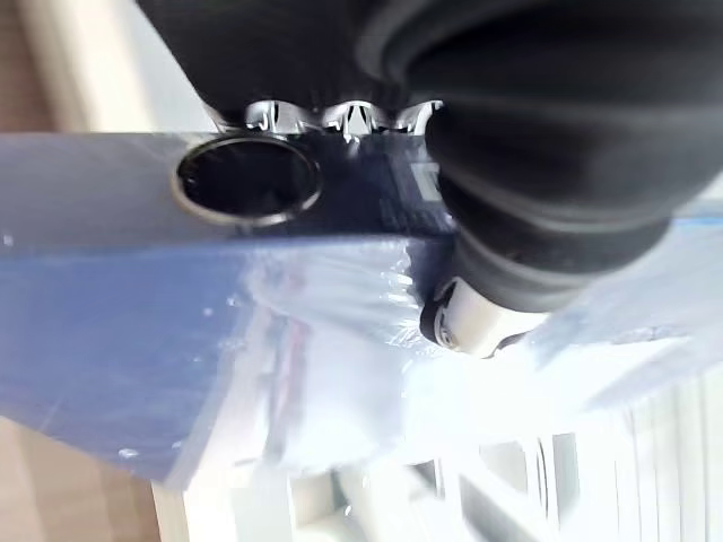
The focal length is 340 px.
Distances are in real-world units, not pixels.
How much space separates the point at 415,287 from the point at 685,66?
7.1cm

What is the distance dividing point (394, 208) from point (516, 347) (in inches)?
3.61

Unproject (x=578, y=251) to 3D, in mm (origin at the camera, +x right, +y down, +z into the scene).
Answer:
(36, -5, 60)

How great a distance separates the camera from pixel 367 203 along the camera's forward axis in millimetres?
85

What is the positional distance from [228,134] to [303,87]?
3.2 centimetres

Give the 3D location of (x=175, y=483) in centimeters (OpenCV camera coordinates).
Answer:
(-10.0, 10.4, 17.4)

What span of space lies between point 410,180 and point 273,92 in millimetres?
39

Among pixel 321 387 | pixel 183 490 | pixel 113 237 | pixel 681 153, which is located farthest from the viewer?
pixel 183 490

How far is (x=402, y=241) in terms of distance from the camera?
0.084m

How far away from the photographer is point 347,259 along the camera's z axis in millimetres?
84

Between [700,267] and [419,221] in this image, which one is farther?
[700,267]

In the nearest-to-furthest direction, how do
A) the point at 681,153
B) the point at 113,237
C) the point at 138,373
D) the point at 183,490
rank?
1. the point at 681,153
2. the point at 113,237
3. the point at 138,373
4. the point at 183,490

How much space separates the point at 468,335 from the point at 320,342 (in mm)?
46

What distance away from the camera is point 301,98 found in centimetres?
7.1

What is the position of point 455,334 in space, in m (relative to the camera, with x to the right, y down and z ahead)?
(0.025, 0.016, 0.101)

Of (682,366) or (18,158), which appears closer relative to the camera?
(18,158)

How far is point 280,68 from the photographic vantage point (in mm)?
65

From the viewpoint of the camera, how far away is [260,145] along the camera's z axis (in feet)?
0.293

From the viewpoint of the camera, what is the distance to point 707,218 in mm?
104

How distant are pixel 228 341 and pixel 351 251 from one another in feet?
0.155

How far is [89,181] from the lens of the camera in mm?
77

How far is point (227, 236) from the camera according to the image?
0.246 feet
